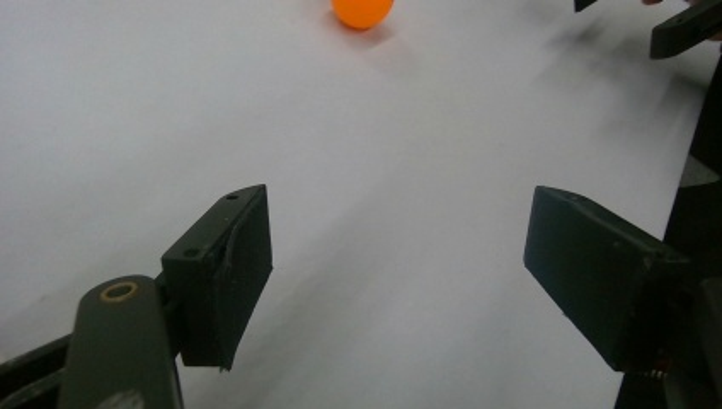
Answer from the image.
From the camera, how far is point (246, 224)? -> 8.3 cm
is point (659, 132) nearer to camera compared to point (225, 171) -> no
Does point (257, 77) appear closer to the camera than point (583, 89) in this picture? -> yes
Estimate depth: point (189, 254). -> 6.9 cm
